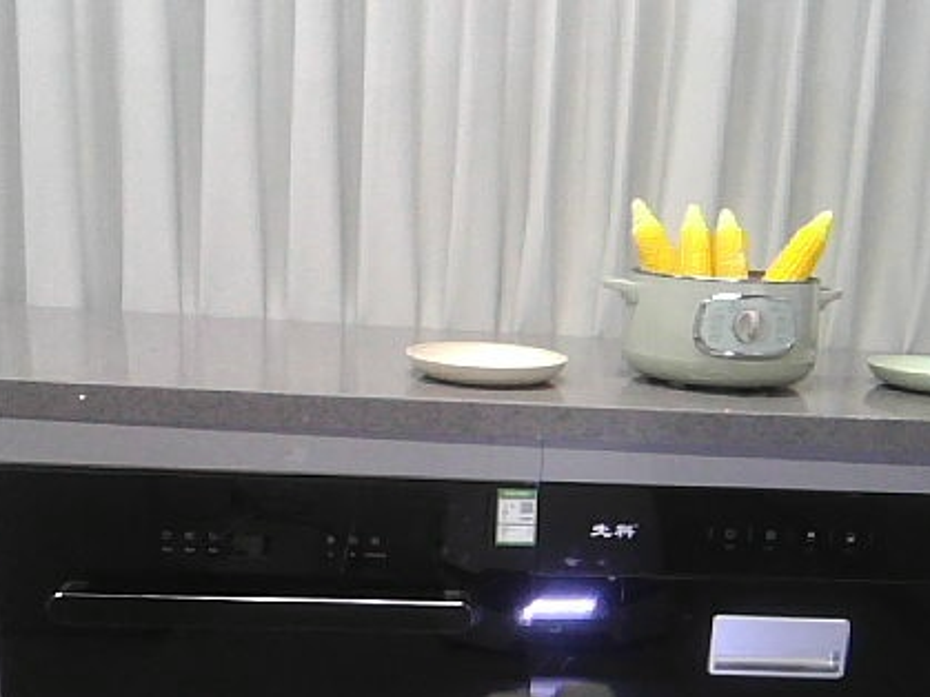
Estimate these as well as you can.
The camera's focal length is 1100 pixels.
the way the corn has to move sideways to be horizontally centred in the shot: left.
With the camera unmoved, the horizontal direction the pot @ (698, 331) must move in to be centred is left.
